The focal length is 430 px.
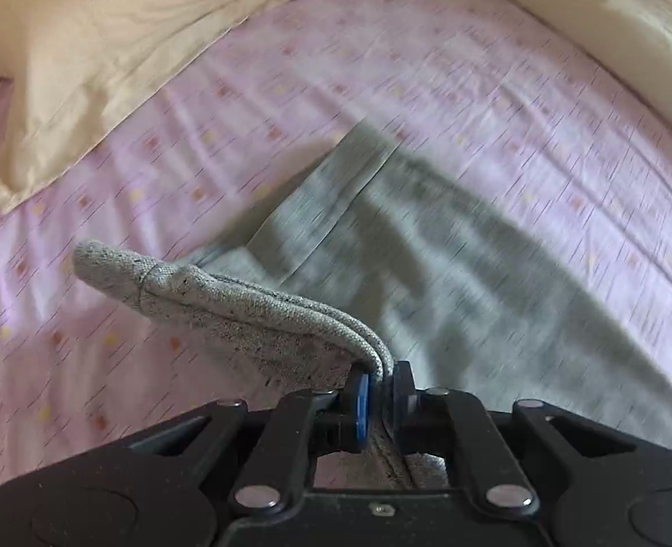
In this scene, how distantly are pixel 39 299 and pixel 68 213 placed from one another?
0.08m

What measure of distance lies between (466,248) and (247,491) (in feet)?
0.93

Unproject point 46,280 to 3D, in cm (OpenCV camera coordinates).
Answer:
(-25.3, 0.6, 30.7)

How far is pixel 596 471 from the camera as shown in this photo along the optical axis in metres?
0.06

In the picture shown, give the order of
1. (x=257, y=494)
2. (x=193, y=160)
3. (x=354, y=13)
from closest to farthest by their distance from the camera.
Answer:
(x=257, y=494) < (x=193, y=160) < (x=354, y=13)

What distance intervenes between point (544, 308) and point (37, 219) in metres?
0.45

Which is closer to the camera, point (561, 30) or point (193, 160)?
point (193, 160)

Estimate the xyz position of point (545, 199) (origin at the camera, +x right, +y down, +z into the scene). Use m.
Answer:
(0.197, -0.071, 0.365)

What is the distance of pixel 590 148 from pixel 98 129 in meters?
0.51

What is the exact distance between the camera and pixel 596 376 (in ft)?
0.96

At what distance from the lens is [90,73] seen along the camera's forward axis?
33.5 centimetres

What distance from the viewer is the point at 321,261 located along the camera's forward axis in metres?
0.31

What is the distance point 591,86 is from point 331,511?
1.862 feet

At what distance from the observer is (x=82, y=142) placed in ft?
1.13

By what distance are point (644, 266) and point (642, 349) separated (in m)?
0.10

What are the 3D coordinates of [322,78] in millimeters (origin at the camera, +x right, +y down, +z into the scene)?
(-17, -194, 395)

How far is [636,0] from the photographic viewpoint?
0.43m

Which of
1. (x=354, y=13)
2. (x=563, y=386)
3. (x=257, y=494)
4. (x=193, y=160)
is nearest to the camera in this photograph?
(x=257, y=494)

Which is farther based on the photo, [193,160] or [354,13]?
[354,13]

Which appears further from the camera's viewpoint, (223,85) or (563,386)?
(223,85)

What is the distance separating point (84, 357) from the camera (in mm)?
289

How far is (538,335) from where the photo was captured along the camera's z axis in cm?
29.9

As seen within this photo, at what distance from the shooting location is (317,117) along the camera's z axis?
37.7cm
